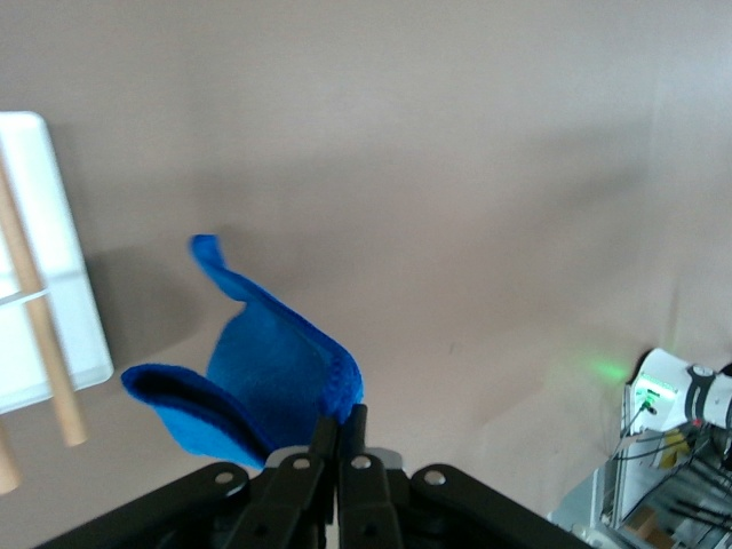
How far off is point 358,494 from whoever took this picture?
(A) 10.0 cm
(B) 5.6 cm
A
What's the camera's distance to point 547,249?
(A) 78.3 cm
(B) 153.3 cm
A
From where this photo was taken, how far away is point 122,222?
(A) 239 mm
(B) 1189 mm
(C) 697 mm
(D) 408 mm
D
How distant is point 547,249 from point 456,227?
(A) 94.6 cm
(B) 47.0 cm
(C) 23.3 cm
C
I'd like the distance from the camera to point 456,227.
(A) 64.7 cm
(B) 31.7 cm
A
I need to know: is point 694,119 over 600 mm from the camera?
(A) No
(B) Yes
B
